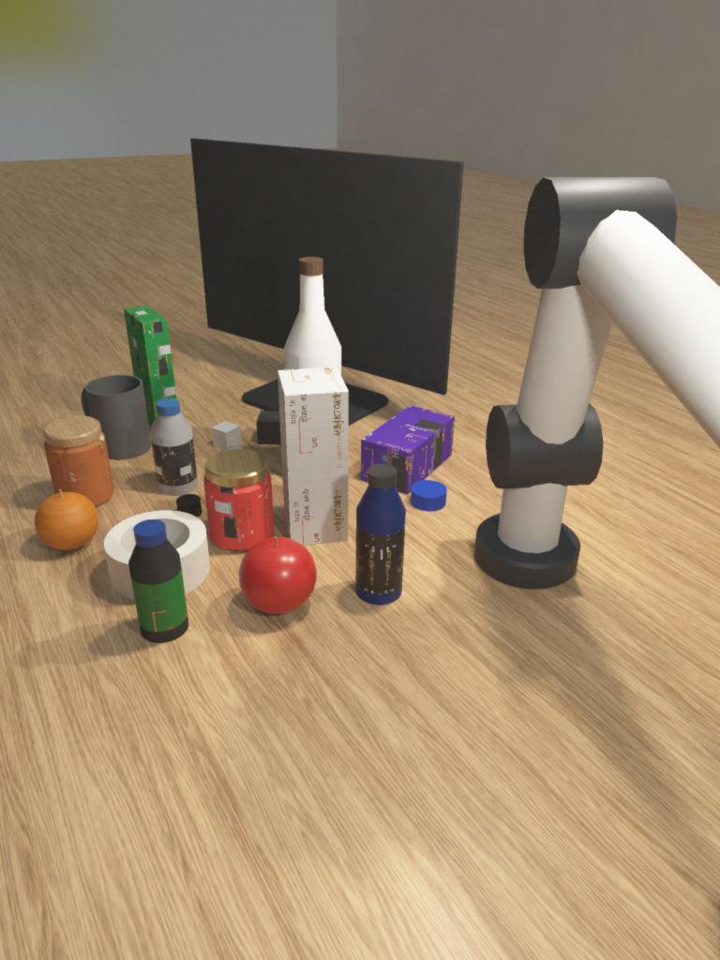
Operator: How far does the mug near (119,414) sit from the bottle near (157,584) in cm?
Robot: 42.6
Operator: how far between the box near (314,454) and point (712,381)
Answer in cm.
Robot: 46.0
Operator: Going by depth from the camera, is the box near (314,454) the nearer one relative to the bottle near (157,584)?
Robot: nope
